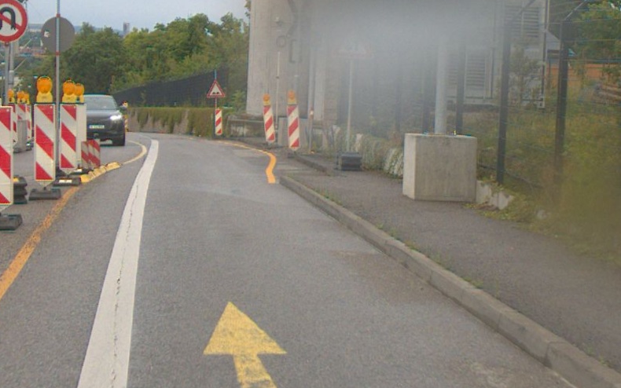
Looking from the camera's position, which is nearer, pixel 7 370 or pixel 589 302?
pixel 7 370

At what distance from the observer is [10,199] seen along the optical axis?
13906 millimetres

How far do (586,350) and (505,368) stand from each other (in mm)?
460

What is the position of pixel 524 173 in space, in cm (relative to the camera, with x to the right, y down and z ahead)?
(308, -29, 1843)

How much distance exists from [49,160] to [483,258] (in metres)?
8.40

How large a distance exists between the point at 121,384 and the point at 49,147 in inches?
451

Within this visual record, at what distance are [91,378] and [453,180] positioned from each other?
435 inches

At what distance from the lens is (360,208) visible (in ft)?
52.8

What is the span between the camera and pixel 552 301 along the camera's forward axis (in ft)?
29.9

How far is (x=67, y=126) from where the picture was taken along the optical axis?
21.0 metres

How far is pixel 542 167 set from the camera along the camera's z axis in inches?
662

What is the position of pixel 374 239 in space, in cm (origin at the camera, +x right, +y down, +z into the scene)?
(66, 44, 1319)

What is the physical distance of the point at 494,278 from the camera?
1013cm

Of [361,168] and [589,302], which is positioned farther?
[361,168]

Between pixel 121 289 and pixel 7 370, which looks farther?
pixel 121 289

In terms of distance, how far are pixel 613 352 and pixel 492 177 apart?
11110 millimetres

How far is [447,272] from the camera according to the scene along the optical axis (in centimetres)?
1045

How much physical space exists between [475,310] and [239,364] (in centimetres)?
231

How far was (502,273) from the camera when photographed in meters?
10.4

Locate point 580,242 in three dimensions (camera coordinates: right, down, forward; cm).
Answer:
(267, 45, 1275)

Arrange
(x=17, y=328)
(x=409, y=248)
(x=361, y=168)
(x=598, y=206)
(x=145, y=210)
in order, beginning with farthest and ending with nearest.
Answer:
(x=361, y=168), (x=145, y=210), (x=598, y=206), (x=409, y=248), (x=17, y=328)

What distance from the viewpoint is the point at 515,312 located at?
334 inches

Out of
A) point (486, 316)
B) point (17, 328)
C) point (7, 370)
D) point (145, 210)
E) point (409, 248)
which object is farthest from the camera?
point (145, 210)
